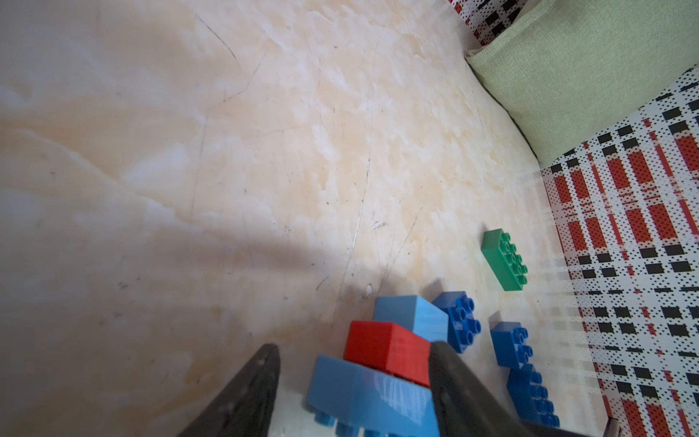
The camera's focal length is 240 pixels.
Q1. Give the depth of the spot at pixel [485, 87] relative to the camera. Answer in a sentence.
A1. The camera sees the spot at pixel [485, 87] at a depth of 44.4 centimeters.

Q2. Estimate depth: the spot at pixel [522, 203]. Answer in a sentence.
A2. In this image, the depth of the spot at pixel [522, 203] is roughly 42.9 centimeters.

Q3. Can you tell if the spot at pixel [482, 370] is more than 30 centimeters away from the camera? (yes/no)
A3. no

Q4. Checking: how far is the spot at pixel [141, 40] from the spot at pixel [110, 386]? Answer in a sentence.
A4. In the real scene, the spot at pixel [141, 40] and the spot at pixel [110, 386] are separated by 12.5 centimeters, point to point.

